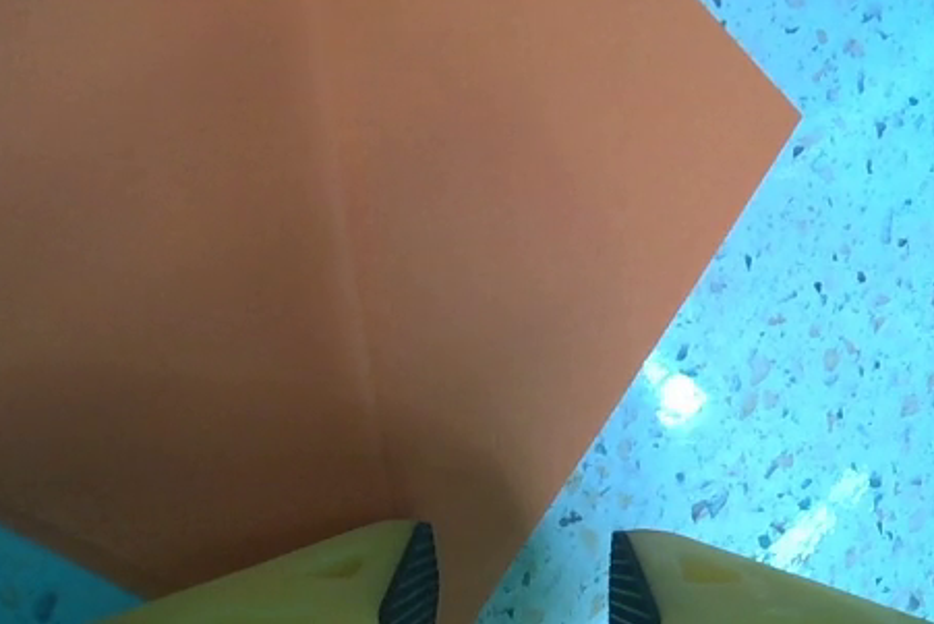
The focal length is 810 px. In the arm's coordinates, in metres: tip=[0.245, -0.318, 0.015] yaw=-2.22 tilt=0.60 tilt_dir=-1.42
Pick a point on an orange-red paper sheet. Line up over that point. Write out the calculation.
Orange-red paper sheet: pixel (301, 152)
Going straight down, the gripper lands at: (499, 546)
Error right in the image ≈ -0.023 m
Error up in the image ≈ 0.047 m
Image right, in the arm's axes = (cos(yaw), sin(yaw)) = (cos(-2.22), sin(-2.22)) = (-0.605, -0.797)
Image up, in the arm's axes = (-sin(yaw), cos(yaw)) = (0.797, -0.605)
Move = error right × image right + error up × image up = -0.023 × (-0.605, -0.797) + 0.047 × (0.797, -0.605) = (0.051, -0.010) m
New position = tip + move = (0.245, -0.318) + (0.051, -0.010) = (0.296, -0.328) m
Distance to move = √(0.051² + (-0.010)²) = 0.052 m
Lined up before moving (within 0.02 m)? 0.052 ≥ 0.02, so no
